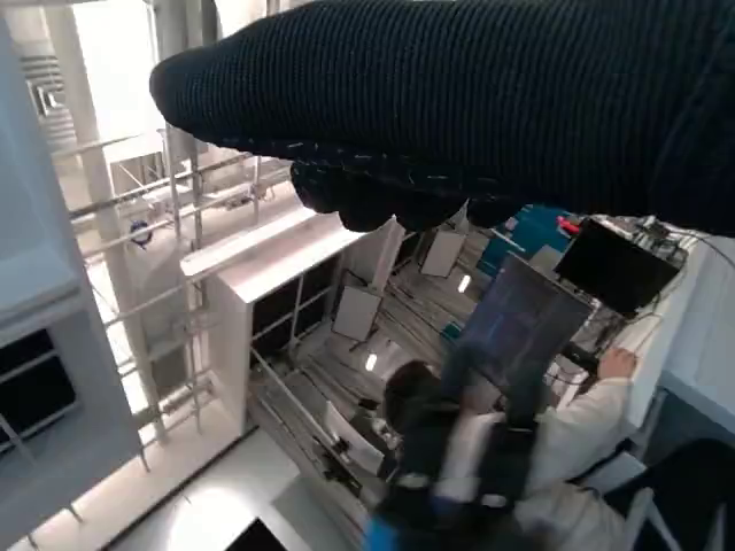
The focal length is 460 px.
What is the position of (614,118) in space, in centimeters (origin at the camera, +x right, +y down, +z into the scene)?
(2.7, -1.7, 4.9)

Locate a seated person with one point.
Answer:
(540, 460)

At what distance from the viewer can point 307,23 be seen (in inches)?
2.55

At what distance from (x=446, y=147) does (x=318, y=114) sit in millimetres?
19

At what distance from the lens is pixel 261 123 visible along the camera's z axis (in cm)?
7.2

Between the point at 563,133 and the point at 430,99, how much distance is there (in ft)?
0.055

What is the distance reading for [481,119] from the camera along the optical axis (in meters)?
0.057

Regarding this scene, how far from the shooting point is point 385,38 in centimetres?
5.9

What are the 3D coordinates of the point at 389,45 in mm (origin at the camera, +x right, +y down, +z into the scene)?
(3, -29, 59)

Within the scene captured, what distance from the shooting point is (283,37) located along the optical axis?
6.7cm

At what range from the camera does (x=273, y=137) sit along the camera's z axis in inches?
2.90

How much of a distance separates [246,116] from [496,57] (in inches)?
1.53

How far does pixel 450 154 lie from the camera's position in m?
0.061

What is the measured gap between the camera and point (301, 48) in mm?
65
